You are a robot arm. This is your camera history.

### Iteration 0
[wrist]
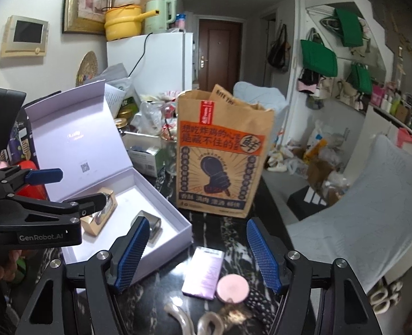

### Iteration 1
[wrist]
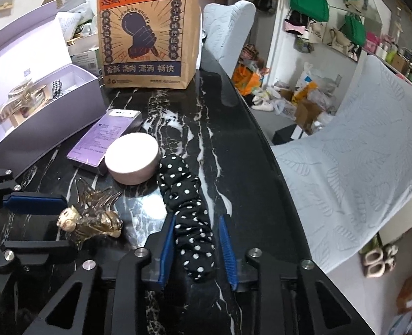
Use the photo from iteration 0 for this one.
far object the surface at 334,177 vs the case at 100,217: The surface at 334,177

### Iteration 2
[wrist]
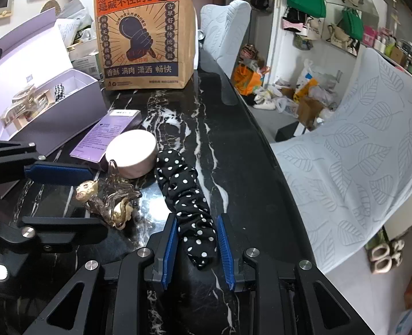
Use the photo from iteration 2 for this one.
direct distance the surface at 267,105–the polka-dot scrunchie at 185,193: 175.0 centimeters

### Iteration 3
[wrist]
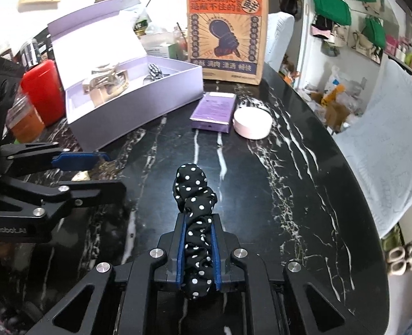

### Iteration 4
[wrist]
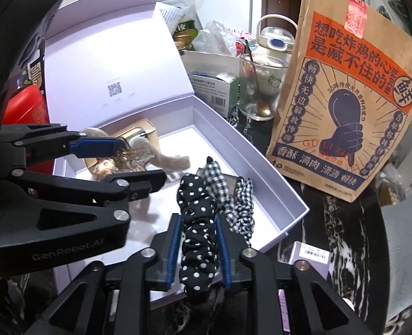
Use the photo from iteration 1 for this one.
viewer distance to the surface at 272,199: 14.9 centimeters
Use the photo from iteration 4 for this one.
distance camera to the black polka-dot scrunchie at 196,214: 11.3 centimeters
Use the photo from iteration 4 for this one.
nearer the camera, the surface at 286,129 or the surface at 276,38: The surface at 286,129
